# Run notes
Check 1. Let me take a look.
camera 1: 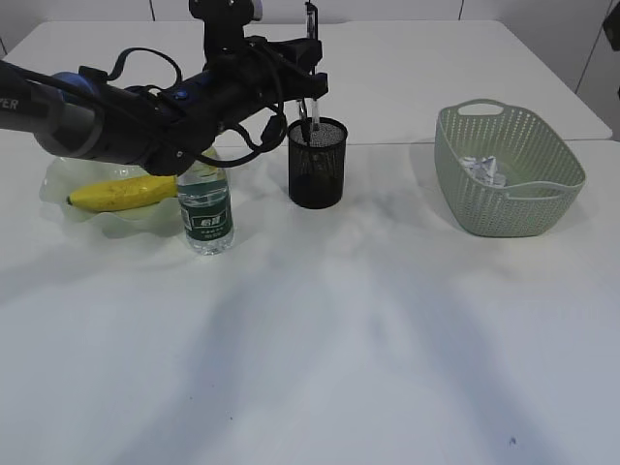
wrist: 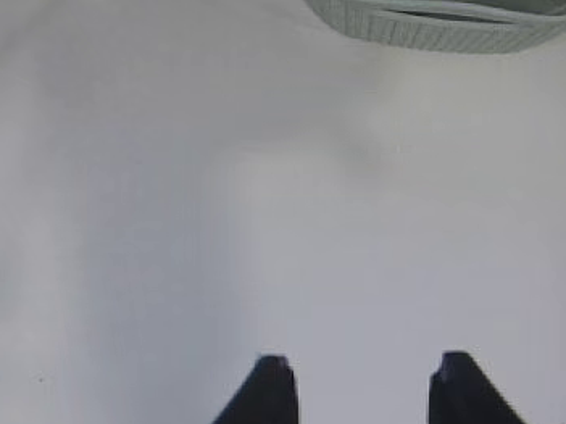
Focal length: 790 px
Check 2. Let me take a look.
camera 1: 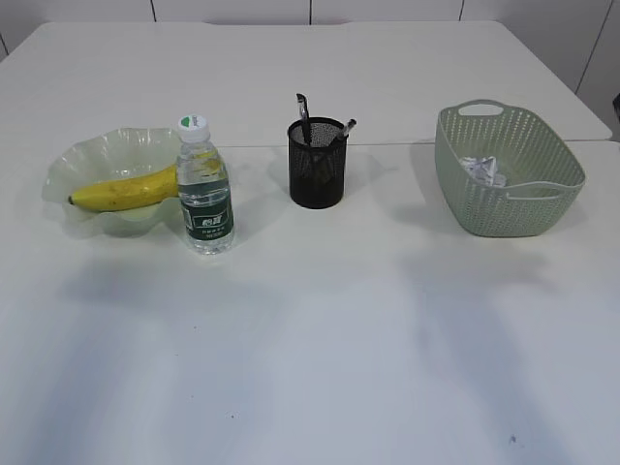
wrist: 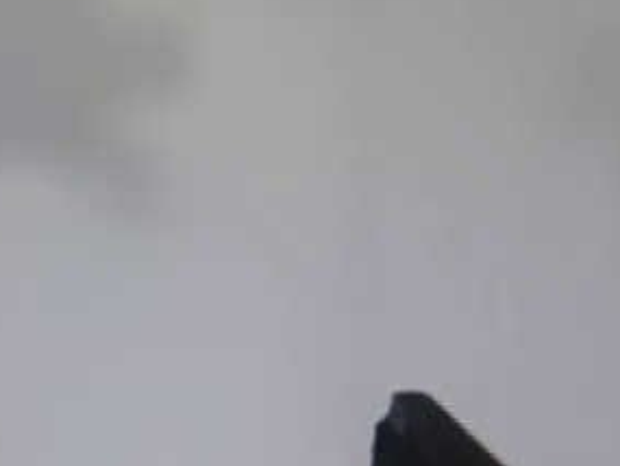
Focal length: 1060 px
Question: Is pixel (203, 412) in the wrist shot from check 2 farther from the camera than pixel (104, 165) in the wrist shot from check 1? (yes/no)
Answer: no

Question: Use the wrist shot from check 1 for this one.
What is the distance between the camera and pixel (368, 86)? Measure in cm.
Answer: 40.8 cm

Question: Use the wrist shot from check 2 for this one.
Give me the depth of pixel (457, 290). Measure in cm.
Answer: 37.8 cm

